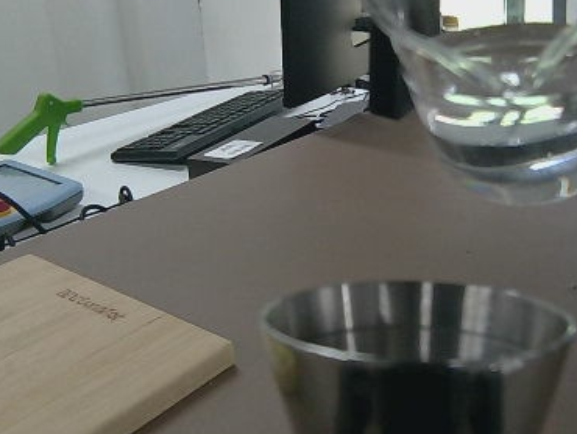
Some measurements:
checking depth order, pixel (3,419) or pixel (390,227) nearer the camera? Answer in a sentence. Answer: Pretty sure it's pixel (3,419).
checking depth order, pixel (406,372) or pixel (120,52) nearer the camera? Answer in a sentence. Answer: Pretty sure it's pixel (406,372).
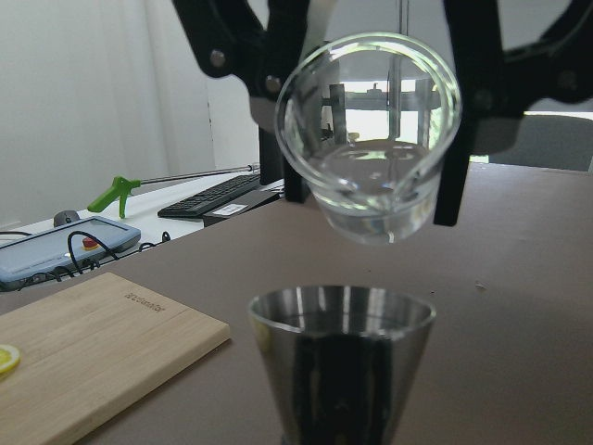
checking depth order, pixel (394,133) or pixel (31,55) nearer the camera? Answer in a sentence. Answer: Pretty sure it's pixel (394,133).
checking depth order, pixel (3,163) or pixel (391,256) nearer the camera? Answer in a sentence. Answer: Pretty sure it's pixel (391,256).
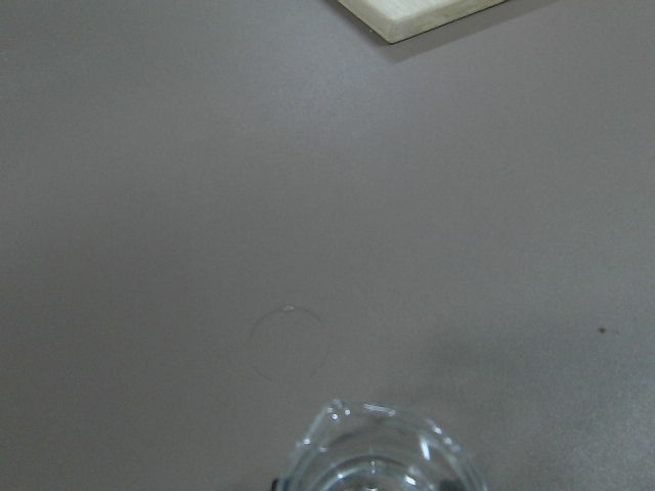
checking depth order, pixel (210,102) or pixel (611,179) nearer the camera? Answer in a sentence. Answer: Pretty sure it's pixel (611,179).
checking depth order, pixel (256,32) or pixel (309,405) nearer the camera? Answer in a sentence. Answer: Pretty sure it's pixel (309,405).
